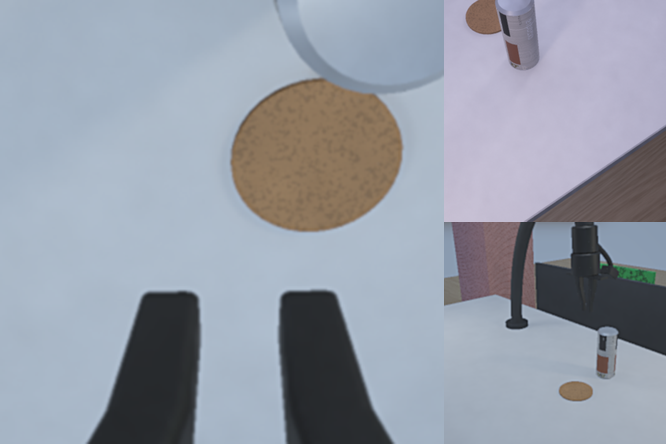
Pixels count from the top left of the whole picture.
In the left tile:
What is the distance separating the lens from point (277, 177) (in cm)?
30.1

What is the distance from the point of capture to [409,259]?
1.113 feet

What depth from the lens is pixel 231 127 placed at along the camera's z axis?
0.288 m

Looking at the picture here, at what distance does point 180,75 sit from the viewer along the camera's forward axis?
27.2cm

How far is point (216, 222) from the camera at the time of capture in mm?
321

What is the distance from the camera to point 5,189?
30.5 cm

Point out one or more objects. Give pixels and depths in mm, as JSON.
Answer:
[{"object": "coaster", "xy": [316, 156], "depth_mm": 294}]
